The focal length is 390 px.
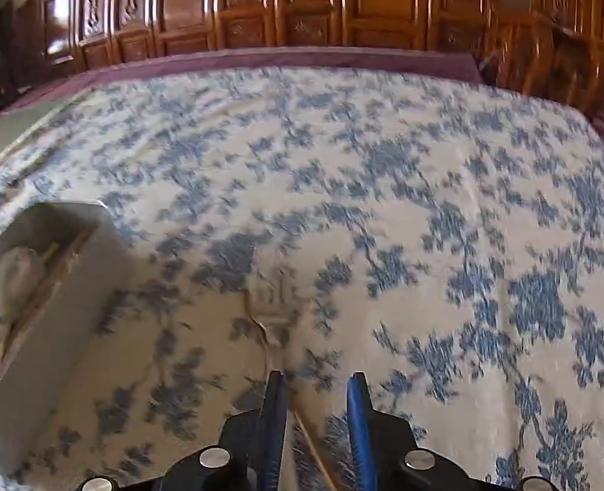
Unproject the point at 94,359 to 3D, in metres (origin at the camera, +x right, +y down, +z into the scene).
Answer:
(-0.145, 0.074, 0.231)

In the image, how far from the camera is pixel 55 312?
0.682 ft

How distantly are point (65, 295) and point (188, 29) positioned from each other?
52.62 inches

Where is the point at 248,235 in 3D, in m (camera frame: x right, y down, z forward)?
(-0.043, -0.009, 0.309)

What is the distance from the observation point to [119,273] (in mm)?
275

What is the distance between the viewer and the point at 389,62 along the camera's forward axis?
0.98 metres

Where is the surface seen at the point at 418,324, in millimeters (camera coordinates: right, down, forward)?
(75, 50, 236)

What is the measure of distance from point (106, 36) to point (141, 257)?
1.51 metres

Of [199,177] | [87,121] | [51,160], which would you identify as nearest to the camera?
[199,177]

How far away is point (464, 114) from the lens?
18.42 inches

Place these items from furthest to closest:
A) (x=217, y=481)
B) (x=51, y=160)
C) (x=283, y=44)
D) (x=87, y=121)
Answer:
(x=283, y=44)
(x=87, y=121)
(x=51, y=160)
(x=217, y=481)

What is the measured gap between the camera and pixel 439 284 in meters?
0.26

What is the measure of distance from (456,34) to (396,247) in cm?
107.3

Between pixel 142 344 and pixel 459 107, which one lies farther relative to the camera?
pixel 459 107

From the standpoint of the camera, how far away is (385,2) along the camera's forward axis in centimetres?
102.6

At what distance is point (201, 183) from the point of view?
369 mm

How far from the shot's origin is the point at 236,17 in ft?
3.83

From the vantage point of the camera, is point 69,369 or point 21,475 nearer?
point 21,475

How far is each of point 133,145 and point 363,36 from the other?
3.079 feet

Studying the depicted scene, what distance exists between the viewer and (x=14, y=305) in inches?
9.80

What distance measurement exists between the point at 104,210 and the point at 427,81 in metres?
0.52

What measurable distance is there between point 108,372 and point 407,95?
0.50m

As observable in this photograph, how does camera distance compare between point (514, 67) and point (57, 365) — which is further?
point (514, 67)
